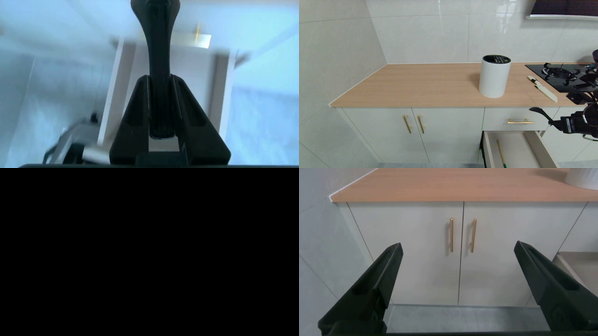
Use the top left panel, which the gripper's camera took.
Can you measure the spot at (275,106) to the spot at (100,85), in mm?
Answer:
1069 mm
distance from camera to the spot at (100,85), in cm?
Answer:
104.4 cm
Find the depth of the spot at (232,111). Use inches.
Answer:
34.8 in
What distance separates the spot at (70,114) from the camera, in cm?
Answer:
108.4 cm
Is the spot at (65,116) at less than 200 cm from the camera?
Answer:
yes
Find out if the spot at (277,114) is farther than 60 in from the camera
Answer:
no
